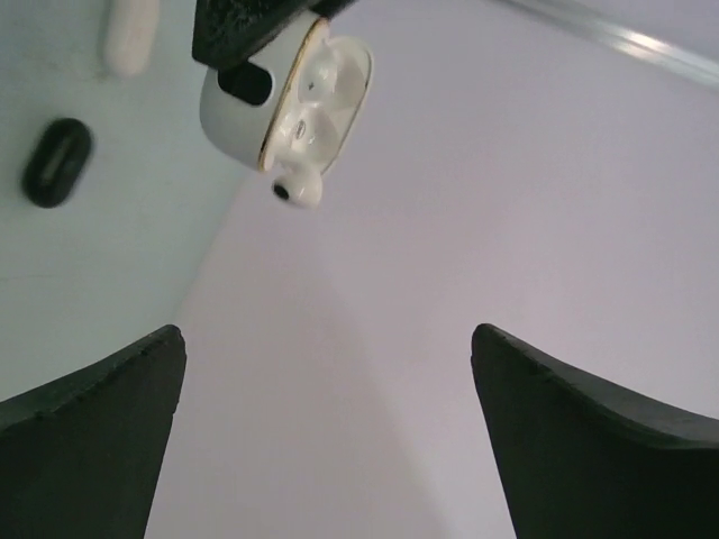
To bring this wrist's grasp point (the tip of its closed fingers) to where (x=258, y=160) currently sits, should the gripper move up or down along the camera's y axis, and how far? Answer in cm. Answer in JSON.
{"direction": "up", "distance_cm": 5.5}

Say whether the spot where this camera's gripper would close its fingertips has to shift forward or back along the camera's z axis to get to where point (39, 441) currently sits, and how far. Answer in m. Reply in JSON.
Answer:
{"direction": "back", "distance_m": 0.078}

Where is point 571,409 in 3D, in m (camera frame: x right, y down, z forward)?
(0.037, 0.025, 0.088)

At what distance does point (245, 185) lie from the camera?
0.791 m

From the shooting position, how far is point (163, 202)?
528mm

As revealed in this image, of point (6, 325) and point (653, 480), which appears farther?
point (6, 325)

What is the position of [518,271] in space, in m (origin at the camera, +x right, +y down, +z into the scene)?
(0.254, 0.003, 0.796)

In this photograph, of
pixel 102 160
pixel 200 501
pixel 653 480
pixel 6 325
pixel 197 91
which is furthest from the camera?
pixel 200 501

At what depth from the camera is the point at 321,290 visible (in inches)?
30.72

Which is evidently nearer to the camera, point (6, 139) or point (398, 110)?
point (6, 139)

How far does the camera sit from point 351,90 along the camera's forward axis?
16.7 centimetres

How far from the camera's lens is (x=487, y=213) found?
0.808m

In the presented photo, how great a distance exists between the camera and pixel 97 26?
319 mm

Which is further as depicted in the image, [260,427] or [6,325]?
[260,427]

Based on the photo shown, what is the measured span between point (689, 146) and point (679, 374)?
376mm

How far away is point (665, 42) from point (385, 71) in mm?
472

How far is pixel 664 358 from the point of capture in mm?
787

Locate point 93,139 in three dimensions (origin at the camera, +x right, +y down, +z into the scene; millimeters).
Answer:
(-208, -102, 363)

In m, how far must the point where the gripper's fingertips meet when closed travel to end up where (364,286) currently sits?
0.635

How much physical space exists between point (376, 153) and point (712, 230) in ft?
1.839

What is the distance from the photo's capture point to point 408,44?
0.853 meters

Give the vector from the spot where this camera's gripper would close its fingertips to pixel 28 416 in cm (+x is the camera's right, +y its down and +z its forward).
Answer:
(-4.2, 0.5, -7.5)

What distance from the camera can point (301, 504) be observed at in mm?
728

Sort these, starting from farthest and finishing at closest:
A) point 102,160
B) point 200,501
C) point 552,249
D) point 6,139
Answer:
point 552,249
point 200,501
point 102,160
point 6,139

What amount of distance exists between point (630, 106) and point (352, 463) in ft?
2.457

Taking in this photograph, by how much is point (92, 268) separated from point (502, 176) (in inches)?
25.08

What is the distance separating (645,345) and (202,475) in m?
0.722
